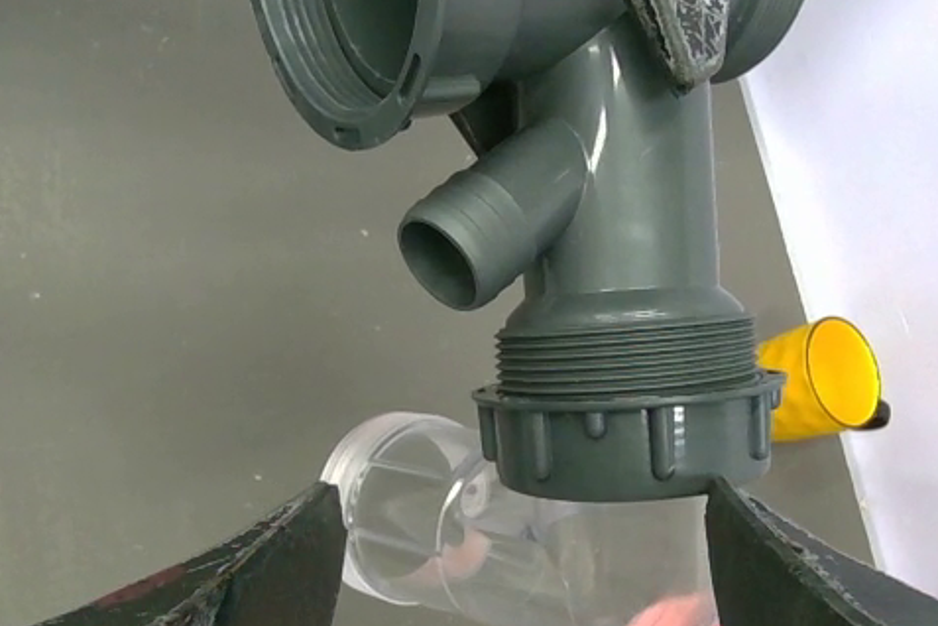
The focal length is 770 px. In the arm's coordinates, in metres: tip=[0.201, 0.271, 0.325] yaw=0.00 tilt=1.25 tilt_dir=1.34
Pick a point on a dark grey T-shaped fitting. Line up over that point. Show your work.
Dark grey T-shaped fitting: at (571, 38)
Where the gripper would land: (527, 498)
Gap right in the picture ≈ -0.014 m (measured in the arm's xy plane; from this camera angle, the point appears right of the landing spot)
Gap up in the picture ≈ 0.076 m
Picture right, in the arm's axes = (cos(yaw), sin(yaw)) = (cos(0.00), sin(0.00)) = (1.000, 0.000)
Picture up, in the arm's axes = (-sin(yaw), cos(yaw)) = (0.000, 1.000)
Move = gap right × picture right + gap up × picture up = -0.014 × (1.000, 0.000) + 0.076 × (0.000, 1.000) = (-0.014, 0.076) m
New position = tip + move = (0.201, 0.271) + (-0.014, 0.076) = (0.187, 0.347) m
Distance to move = √((-0.014)² + 0.076²) = 0.077 m
Lined up before moving (within 0.02 m)? 0.077 ≥ 0.02, so no
